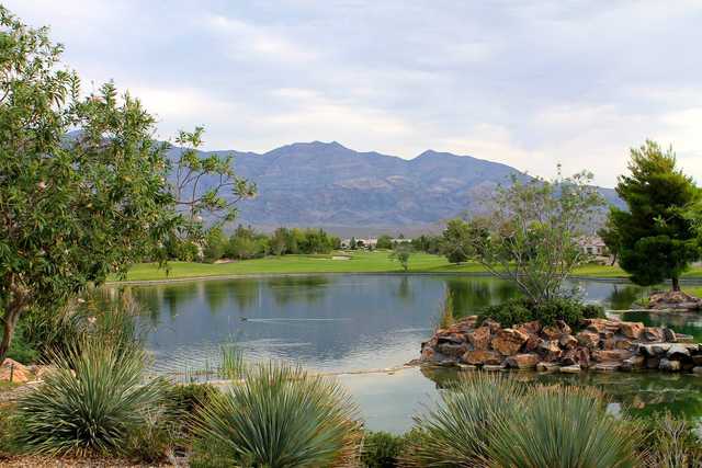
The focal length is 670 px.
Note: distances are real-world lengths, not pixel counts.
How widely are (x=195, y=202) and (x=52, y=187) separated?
6.17ft

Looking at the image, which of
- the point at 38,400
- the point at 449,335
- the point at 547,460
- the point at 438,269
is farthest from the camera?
the point at 438,269

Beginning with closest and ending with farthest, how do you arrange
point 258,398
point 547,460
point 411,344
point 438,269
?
point 547,460
point 258,398
point 411,344
point 438,269

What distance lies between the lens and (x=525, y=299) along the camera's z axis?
21188 mm

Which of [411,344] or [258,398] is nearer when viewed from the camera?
[258,398]

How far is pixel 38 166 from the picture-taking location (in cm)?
646

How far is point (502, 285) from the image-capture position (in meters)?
53.1

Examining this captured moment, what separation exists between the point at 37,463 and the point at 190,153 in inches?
157

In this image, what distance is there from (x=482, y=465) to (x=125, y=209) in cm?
460

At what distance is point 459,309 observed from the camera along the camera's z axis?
113 feet

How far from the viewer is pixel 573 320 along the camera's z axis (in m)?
19.9

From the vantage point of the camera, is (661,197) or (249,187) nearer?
(249,187)

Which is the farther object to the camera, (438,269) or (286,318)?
(438,269)

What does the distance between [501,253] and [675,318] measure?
9794mm

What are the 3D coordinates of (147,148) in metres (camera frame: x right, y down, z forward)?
(-2.29, -0.96, 7.55)

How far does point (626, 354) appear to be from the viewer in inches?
733

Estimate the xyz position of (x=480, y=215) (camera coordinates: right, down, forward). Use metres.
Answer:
(4.69, -0.67, 24.27)

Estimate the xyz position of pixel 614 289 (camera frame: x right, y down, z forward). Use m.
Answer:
(18.00, 3.82, 45.88)

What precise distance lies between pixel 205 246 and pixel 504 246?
1661cm

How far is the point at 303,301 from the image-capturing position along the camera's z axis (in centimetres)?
4303

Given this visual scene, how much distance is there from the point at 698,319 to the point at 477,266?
49.6m

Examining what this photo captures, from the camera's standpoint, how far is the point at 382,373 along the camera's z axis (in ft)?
61.3

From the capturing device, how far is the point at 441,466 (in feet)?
24.4
